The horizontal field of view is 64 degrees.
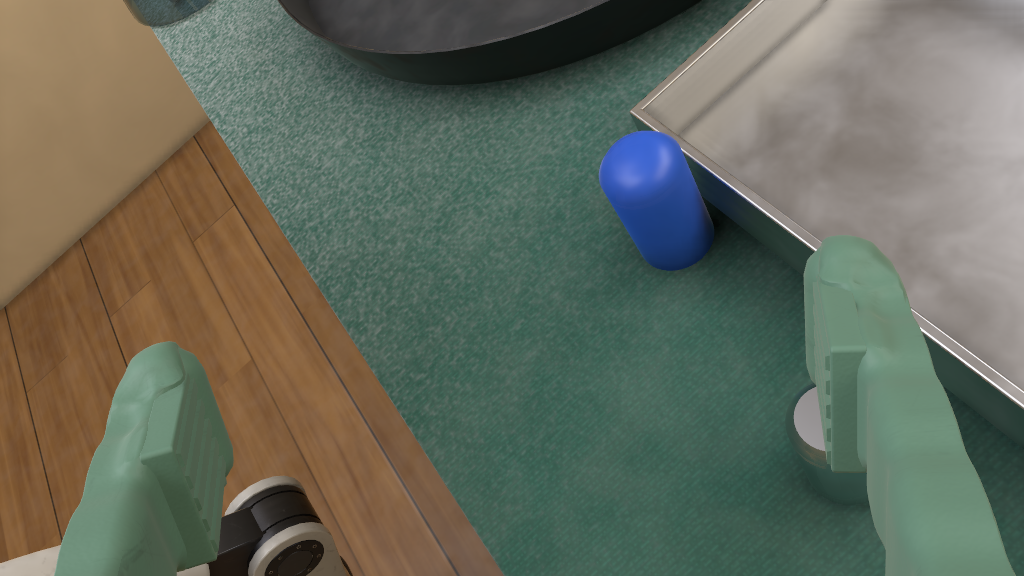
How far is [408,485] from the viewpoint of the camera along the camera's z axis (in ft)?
4.75

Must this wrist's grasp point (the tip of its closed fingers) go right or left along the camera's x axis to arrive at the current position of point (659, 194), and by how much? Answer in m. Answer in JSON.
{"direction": "right", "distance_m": 0.090}

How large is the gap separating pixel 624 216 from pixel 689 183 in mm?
45

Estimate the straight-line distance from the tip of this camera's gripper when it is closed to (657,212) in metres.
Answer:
0.35

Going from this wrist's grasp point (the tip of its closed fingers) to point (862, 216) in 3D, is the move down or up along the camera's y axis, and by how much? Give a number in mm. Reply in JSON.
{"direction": "up", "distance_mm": 60}

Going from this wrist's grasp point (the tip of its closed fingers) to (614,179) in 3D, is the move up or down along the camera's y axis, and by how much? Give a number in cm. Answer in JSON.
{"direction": "up", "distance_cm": 8.1}

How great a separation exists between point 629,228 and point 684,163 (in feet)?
0.19

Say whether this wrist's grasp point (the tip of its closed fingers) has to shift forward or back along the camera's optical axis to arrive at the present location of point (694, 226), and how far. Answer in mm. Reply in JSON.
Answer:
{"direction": "forward", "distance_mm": 357}

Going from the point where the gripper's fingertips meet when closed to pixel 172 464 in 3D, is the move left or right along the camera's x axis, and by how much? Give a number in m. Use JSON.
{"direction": "left", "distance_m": 0.057}

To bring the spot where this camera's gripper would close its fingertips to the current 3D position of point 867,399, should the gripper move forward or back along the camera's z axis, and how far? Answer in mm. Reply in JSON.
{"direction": "back", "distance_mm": 45}

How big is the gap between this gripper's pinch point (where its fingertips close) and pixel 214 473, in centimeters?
6.3

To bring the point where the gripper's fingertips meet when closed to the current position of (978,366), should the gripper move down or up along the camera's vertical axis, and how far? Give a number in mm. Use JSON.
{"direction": "down", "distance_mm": 24}

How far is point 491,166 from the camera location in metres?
0.68

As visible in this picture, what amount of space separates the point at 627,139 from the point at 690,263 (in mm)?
105

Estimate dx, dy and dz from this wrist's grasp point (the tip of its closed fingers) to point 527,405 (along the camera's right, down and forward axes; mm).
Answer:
(12, 67, 390)

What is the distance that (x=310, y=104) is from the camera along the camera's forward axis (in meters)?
0.83

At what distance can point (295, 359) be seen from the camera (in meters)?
1.70

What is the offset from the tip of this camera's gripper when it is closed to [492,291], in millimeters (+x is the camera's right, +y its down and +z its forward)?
(-14, -12, 448)

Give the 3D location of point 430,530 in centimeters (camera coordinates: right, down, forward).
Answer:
(-13.9, 41.2, 139.0)

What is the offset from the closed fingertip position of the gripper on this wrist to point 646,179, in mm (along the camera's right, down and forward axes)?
(82, -80, 314)
